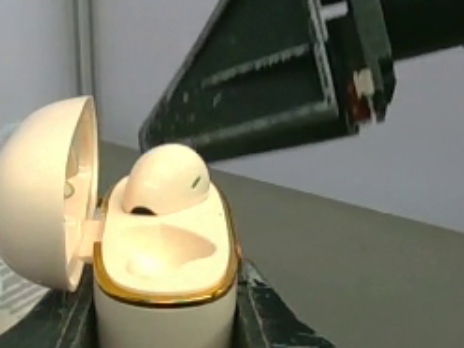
### What's the z-distance of the cream charging case from the camera? Answer in centimetres. Roughly is fine.
11

### Could you figure out which of the earbud at (171, 174) and the lid is farther away?
earbud

